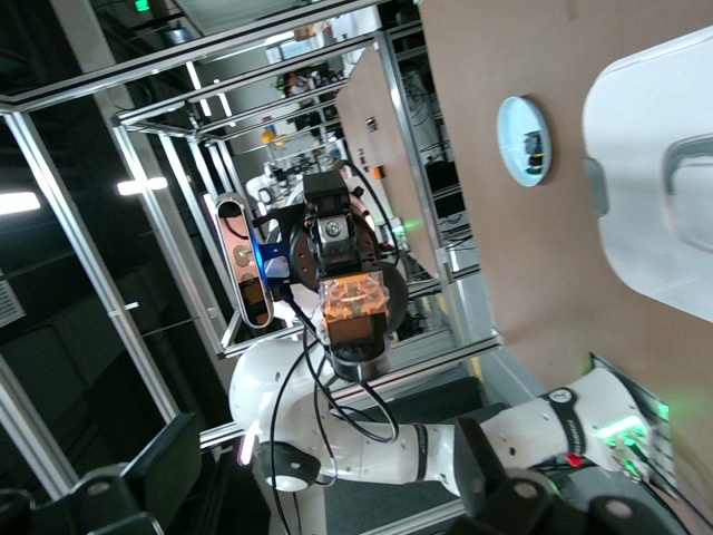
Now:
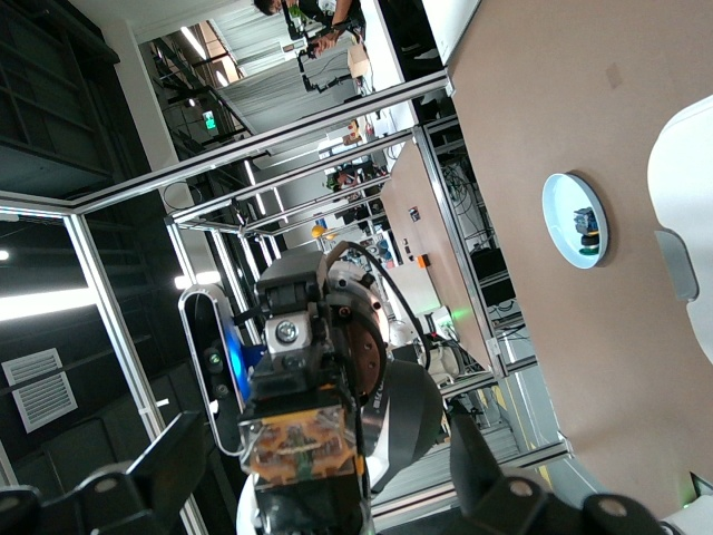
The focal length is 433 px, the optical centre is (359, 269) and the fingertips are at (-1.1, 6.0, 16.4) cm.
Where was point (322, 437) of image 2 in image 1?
[369, 290]
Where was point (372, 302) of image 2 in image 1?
[362, 210]
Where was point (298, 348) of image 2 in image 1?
[341, 239]
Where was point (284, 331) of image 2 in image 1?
[331, 228]
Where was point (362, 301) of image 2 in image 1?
[357, 209]
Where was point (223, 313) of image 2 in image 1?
[248, 217]
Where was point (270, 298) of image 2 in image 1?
[314, 205]
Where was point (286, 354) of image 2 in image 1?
[335, 243]
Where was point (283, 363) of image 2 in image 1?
[336, 248]
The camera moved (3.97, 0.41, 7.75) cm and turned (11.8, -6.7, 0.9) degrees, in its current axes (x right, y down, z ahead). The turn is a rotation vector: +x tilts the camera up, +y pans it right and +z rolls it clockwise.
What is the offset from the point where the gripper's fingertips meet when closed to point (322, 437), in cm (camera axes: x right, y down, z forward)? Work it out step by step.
In image 1: (369, 290)
Lens distortion: small
With the camera's turn undone = (369, 290) rotated by (-11.8, 6.7, -0.9) degrees = (422, 382)
Parallax in x = 422 - 322 = 100 px
Pixels from centre = 422 - 359 = 63 px
Depth = (focal length * move right - pixels from centre * move ahead) / parallax = (433 * 3.97 - 63 * 7.75) / 100 = (1719.01 - 488.25) / 100 = 1230.76 / 100 = 12.3 cm
Right of the camera = (x - centre x) * depth / focal length = (322 - 359) * 12.3 / 433 = -1.1 cm
Down from the camera = (y - centre y) * depth / focal length = (437 - 269) * 12.3 / 433 = 4.8 cm
Offset = (right, down, depth) - fingertips = (-1.1, 4.8, 12.3) - (-1.1, 6.0, 16.4) = (0.0, -1.2, -4.1) cm
Between the fingers? maybe
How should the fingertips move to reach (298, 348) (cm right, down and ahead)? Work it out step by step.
In image 1: (341, 239)
Lens distortion: small
With the camera's turn undone = (341, 239) rotated by (-11.8, 6.7, -0.9) degrees = (392, 329)
Parallax in x = 392 - 298 = 94 px
Pixels from centre = 392 - 359 = 33 px
Depth = (focal length * move right - pixels from centre * move ahead) / parallax = (433 * 3.97 - 33 * 7.75) / 94 = (1719.01 - 255.75) / 94 = 1463.26 / 94 = 15.6 cm
Right of the camera = (x - centre x) * depth / focal length = (298 - 359) * 15.6 / 433 = -2.2 cm
Down from the camera = (y - centre y) * depth / focal length = (348 - 269) * 15.6 / 433 = 2.8 cm
Offset = (right, down, depth) - fingertips = (-2.2, 2.8, 15.6) - (-1.1, 6.0, 16.4) = (-1.1, -3.2, -0.8) cm
Between the fingers? no
